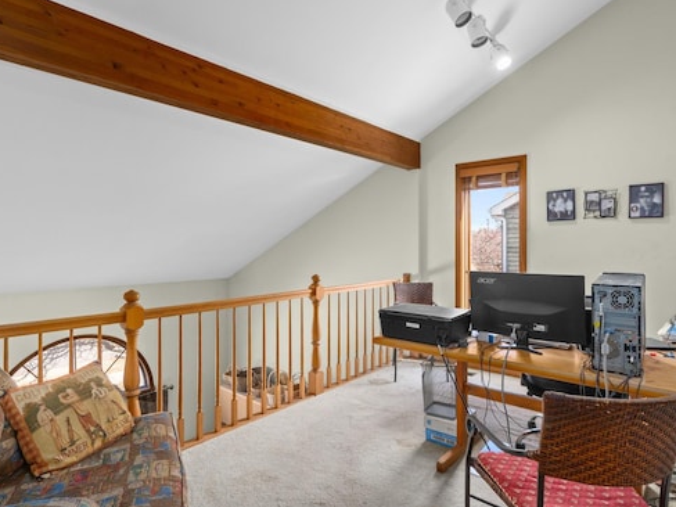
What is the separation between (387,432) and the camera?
291 centimetres

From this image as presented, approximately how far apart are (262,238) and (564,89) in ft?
12.6

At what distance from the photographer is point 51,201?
3.16m

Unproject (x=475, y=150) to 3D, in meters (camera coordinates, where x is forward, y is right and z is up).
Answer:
(4.45, 1.46, 1.10)

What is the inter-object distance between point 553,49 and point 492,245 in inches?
77.7

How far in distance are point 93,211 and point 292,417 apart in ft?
7.74

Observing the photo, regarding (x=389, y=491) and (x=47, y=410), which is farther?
(x=389, y=491)

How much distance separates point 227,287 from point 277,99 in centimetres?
395

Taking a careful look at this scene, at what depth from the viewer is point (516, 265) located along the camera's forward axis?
4.32m

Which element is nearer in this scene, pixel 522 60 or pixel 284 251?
pixel 522 60

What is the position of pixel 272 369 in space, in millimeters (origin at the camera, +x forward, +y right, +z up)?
(6035, -950, -1659)

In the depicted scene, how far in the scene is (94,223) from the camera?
3.67 metres

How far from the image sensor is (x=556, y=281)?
199cm

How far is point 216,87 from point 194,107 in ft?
0.75

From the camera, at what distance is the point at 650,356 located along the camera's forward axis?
6.83ft

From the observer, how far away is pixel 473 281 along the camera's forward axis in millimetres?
2238

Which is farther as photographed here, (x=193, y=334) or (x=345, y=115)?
(x=193, y=334)

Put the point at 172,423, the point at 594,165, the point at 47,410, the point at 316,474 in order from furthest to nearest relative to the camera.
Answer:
1. the point at 594,165
2. the point at 316,474
3. the point at 172,423
4. the point at 47,410

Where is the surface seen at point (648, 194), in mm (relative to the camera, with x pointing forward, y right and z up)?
(3530, 2612, 497)

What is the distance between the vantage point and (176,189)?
145 inches

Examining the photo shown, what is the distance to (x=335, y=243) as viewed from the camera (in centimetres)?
547

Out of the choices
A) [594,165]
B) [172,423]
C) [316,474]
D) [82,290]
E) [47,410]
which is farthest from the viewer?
[82,290]

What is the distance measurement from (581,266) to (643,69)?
1747 mm
